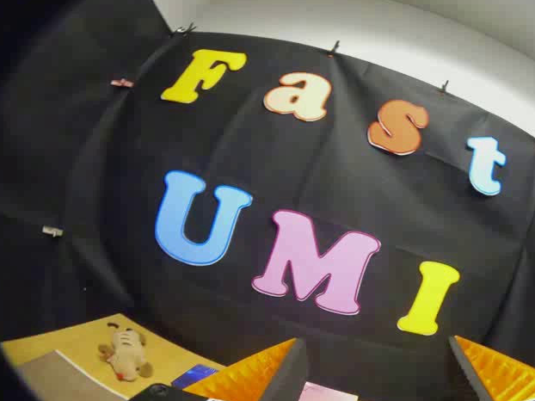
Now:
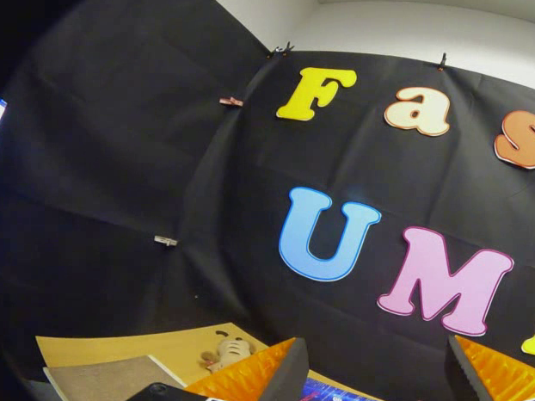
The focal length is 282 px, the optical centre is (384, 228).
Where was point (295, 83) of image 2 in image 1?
[186, 64]
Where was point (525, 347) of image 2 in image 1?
[400, 325]
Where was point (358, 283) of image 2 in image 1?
[232, 266]
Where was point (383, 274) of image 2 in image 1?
[255, 257]
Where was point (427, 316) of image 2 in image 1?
[300, 296]
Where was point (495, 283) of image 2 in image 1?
[363, 263]
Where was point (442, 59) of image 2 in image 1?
[334, 46]
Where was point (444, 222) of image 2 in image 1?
[312, 205]
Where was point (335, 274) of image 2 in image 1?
[209, 258]
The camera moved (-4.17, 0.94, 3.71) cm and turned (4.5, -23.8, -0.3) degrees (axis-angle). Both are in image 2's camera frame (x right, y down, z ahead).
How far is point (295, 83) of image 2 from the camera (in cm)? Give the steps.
Same point in image 1: (186, 64)
Lens distortion: too large to triangulate
Depth: about 110.1 cm
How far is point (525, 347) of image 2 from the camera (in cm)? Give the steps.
Same point in image 1: (400, 325)
Lens distortion: too large to triangulate
Depth: about 76.2 cm
